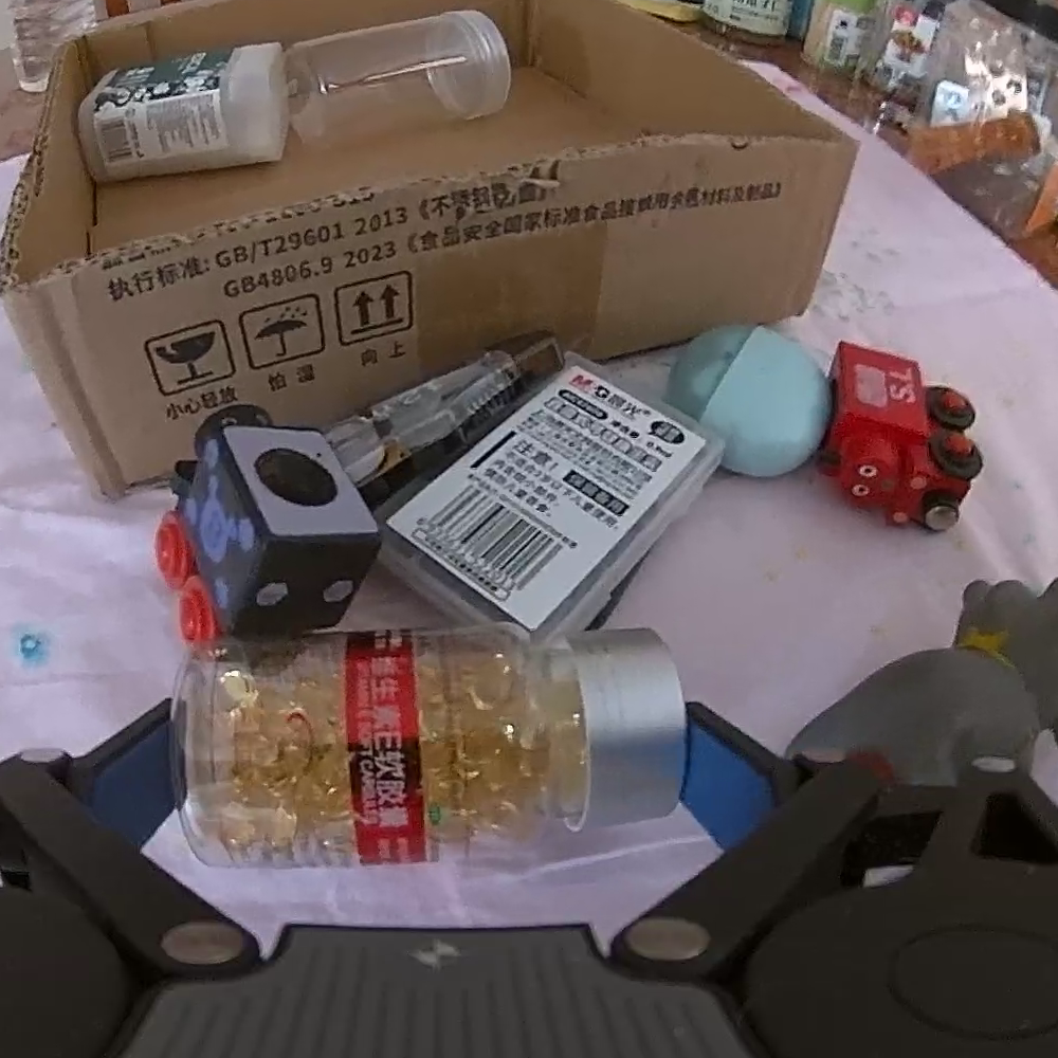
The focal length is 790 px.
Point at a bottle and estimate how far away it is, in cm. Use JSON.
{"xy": [394, 746], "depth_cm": 12.1}
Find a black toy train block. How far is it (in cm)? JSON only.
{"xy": [271, 541], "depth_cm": 14.1}
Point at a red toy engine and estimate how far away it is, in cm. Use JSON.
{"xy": [899, 450], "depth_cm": 20.0}
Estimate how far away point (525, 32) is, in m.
0.370
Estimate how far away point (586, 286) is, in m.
0.210
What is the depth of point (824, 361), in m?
0.253
